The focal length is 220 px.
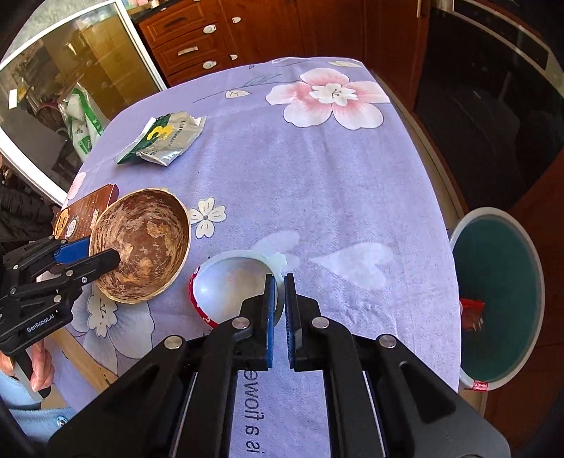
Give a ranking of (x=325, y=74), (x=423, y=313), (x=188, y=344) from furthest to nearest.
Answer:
(x=325, y=74)
(x=423, y=313)
(x=188, y=344)

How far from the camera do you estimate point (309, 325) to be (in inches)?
3.00

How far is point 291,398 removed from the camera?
0.110 metres

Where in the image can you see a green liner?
[494, 302]

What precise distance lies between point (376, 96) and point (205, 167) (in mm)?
233

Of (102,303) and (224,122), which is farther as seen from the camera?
(224,122)

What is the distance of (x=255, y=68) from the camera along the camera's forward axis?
1.024ft

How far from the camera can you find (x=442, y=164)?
0.615 metres

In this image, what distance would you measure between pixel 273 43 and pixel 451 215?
1.166 metres

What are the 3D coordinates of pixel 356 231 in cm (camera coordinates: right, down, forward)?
(5.7, 0.4, 15.5)

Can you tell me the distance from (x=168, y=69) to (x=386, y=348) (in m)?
1.443

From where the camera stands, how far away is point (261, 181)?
0.190m

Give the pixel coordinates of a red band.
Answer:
(194,301)

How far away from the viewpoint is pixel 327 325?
7.4 cm

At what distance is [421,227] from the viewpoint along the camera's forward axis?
14.6 centimetres

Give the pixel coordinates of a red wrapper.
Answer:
[472, 310]

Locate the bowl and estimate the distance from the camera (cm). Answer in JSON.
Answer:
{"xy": [140, 242], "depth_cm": 16.9}

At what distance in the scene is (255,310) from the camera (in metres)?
0.092

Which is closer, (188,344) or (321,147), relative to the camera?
(188,344)

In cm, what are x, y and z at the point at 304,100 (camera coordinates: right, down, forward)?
(3.0, -15.8, 23.7)

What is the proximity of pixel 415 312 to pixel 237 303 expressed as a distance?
0.122 meters
